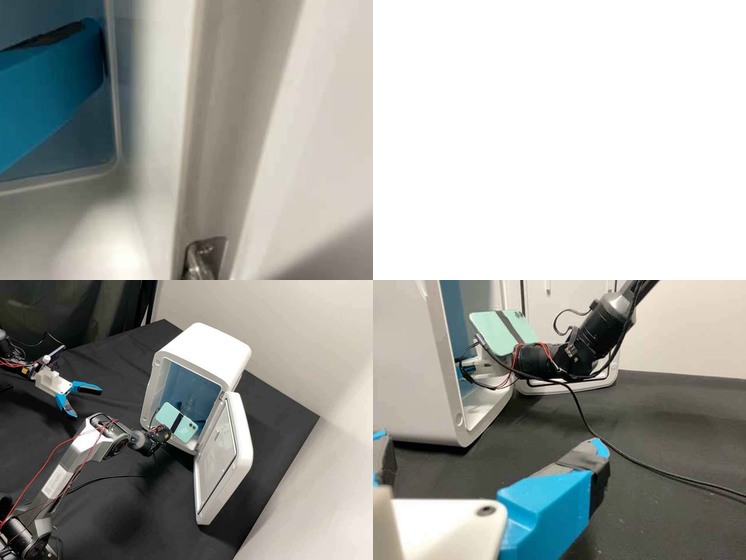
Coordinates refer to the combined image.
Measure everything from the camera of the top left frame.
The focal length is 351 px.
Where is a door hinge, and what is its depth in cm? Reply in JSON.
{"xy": [203, 264], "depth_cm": 10.1}
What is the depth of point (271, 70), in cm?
6.1
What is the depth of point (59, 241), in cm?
15.2
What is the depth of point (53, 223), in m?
0.16
